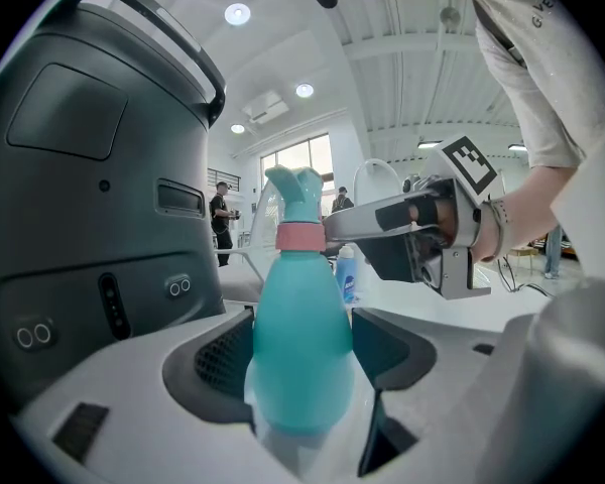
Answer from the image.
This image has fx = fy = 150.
From the viewpoint of this photo, the spray bottle at pixel (299, 325) is 9.2 cm away.
The photo places the spot at (236, 168) at a depth of 610.1 cm.
The spot at (265, 311) lies at roughly 9.9 cm from the camera.
Between the spot at (238, 250) and the spray bottle at pixel (299, 325), the distance is 45.9 cm.
From the lens, the spot at (238, 250) is about 49.6 cm away.
From where the picture was taken, the spot at (188, 211) is about 25.2 cm away.
Of the two, the spot at (272, 340) and the spot at (402, 163), the farther is the spot at (402, 163).
The estimated depth of the spot at (318, 118) from the camera is 408.7 cm.
